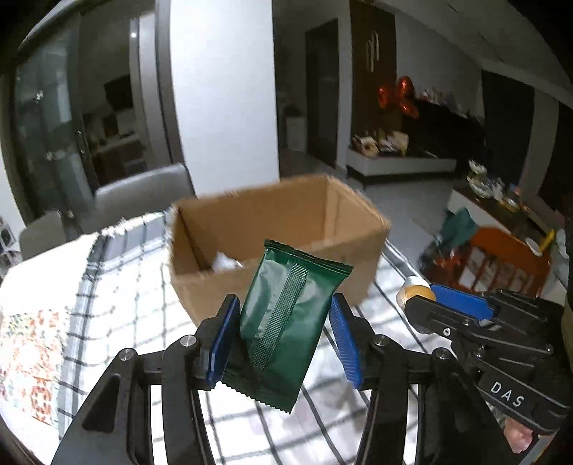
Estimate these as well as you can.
What is the depth value of point (422, 126), in m?
Answer:
roughly 2.16 metres
What is the depth value of point (396, 130), in m?
Answer:
roughly 2.14 metres
What is the depth value of point (371, 275), in m?
Answer:
roughly 0.26 metres
What is the depth value of point (340, 78), in m?
Answer:
roughly 1.98 metres
What is the depth value of point (332, 138), in m?
Answer:
roughly 2.57 metres
